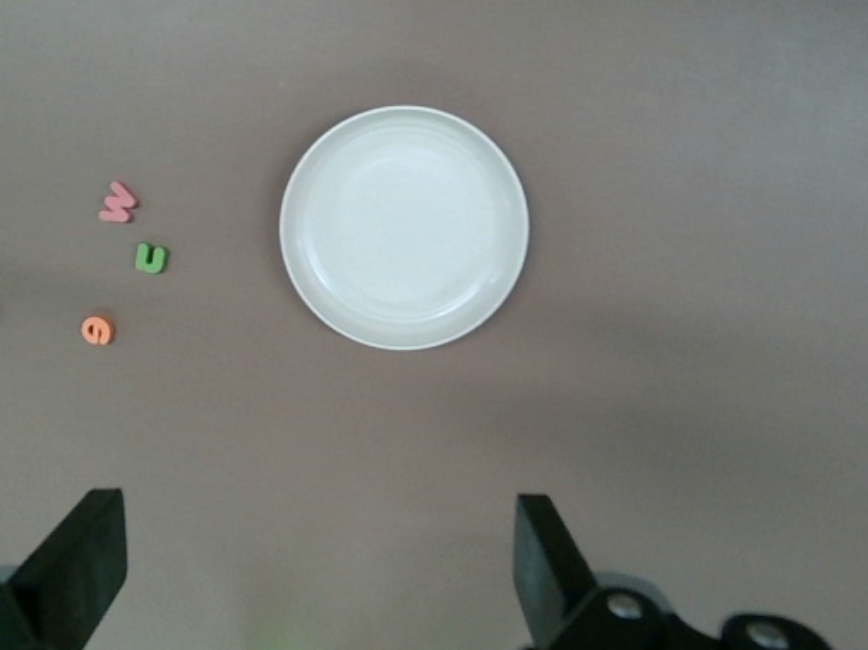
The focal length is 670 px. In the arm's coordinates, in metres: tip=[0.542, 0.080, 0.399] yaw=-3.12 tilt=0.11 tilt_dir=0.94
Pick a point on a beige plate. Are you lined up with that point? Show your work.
Beige plate: at (403, 227)
Spot straight below the gripper: (383, 242)
Error right in the picture ≈ 0.017 m
Error up in the picture ≈ 0.013 m
Picture right, in the arm's axes = (cos(yaw), sin(yaw)) = (cos(-3.12), sin(-3.12)) = (-1.000, -0.022)
Picture up, in the arm's axes = (-sin(yaw), cos(yaw)) = (0.022, -1.000)
Move = error right × picture right + error up × picture up = 0.017 × (-1.000, -0.022) + 0.013 × (0.022, -1.000) = (-0.017, -0.013) m
Target = tip + move = (0.542, 0.080) + (-0.017, -0.013) = (0.525, 0.067) m
Distance to move = √((-0.017)² + (-0.013)²) = 0.021 m
Lined up (within 0.02 m)? 0.021 ≥ 0.02, so no
